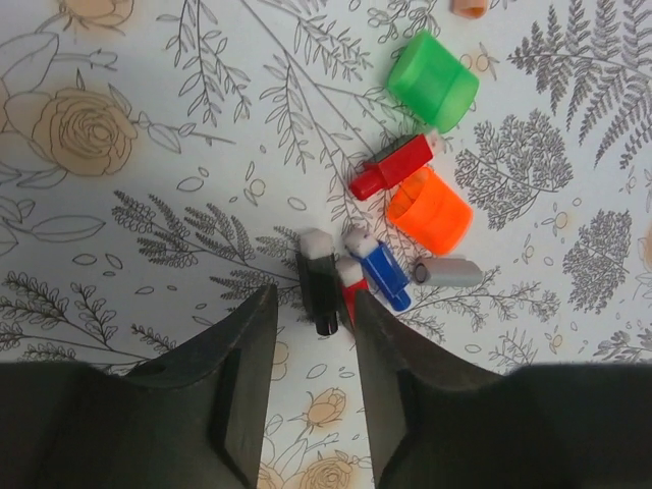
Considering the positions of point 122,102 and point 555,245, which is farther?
point 555,245

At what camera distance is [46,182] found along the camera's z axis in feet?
0.40

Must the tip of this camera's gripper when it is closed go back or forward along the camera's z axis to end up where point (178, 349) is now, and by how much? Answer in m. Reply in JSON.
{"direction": "back", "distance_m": 0.062}

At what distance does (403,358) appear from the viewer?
0.08m

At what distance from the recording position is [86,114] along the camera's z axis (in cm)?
12.2

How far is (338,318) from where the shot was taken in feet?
0.56

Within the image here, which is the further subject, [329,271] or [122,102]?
[329,271]

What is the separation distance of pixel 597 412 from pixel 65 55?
147mm

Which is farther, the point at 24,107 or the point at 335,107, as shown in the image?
the point at 335,107

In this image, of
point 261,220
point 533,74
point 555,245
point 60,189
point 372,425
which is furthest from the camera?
point 555,245

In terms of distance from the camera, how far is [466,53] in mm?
167

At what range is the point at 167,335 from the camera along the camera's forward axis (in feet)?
0.48

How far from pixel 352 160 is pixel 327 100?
2.5cm

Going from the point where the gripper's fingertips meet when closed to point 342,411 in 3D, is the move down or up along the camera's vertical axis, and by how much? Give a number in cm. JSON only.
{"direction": "down", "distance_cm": 5.6}

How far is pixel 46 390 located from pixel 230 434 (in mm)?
50

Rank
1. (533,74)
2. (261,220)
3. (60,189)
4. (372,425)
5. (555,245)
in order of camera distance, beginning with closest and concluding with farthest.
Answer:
(372,425) < (60,189) < (261,220) < (533,74) < (555,245)

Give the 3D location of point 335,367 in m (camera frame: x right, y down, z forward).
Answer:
(0.008, 0.052, 0.175)

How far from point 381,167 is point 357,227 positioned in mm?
27

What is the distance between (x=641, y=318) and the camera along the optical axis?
25.7 centimetres

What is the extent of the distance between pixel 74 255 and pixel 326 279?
86 mm

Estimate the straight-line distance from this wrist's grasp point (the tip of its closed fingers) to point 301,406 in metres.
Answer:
0.06

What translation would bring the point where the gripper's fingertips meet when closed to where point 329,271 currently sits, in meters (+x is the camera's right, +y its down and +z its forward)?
(0.006, -0.009, 0.001)

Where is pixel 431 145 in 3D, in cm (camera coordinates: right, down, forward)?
(4.8, -4.4, 16.9)

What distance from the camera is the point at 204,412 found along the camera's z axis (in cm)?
5.9

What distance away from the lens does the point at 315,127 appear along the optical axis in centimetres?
15.0

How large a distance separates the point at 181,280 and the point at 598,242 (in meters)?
0.23

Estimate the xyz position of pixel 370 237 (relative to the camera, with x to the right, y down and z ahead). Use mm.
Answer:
(20, -4, 156)
